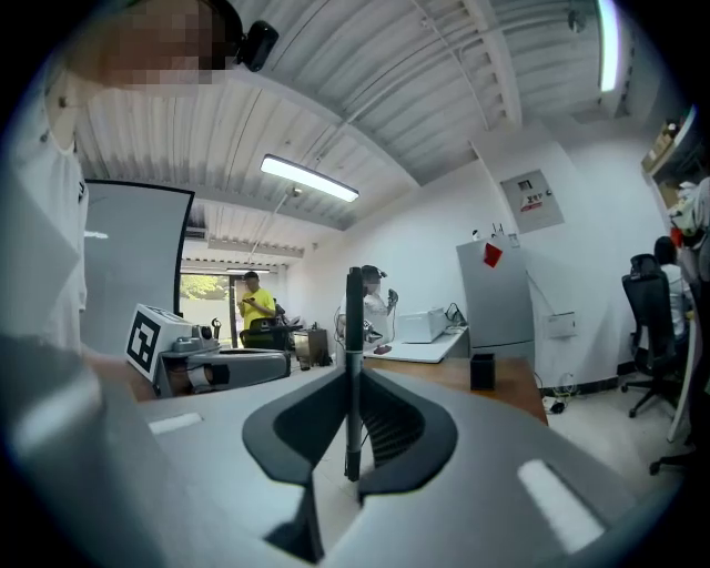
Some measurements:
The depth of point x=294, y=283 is 4.91 metres.
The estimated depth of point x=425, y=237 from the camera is 2.13 metres.
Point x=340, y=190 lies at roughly 1.82 metres from the camera.
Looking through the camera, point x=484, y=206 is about 1.58 metres away.
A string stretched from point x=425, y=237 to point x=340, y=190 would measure 1.26 metres.
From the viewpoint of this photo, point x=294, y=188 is 1.77 metres away.
